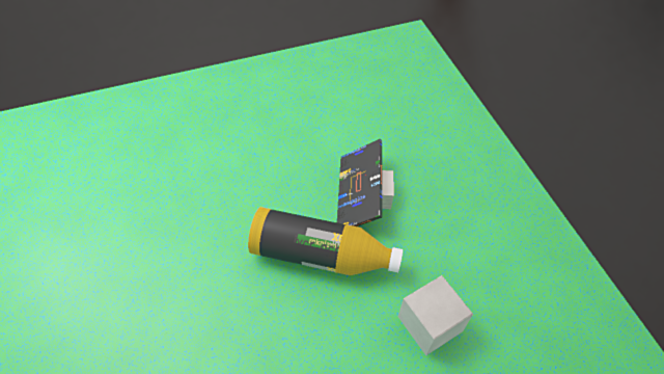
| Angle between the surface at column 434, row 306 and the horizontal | 0 deg |
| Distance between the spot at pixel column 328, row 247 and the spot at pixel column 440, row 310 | 154 millimeters |
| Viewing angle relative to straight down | 36 deg |
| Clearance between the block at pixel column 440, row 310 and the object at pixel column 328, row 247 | 40 millimeters |
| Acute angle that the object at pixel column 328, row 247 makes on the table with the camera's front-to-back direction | 78 deg |
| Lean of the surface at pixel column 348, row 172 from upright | 50 deg |
